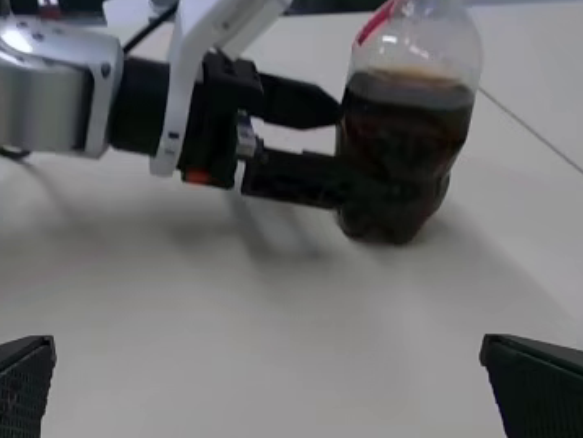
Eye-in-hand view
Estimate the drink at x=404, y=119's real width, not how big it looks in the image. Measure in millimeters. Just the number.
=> 64
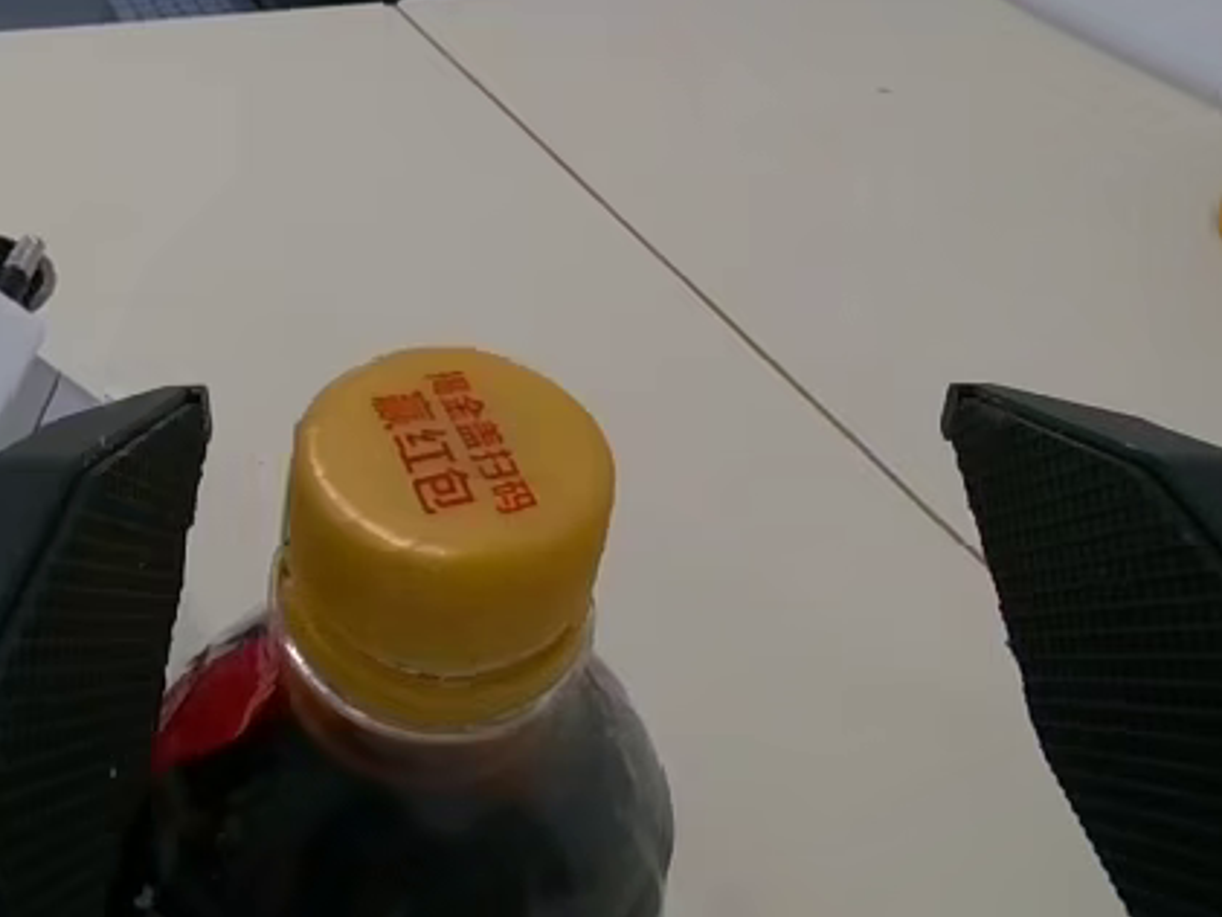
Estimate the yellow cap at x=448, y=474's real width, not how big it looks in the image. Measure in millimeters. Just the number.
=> 22
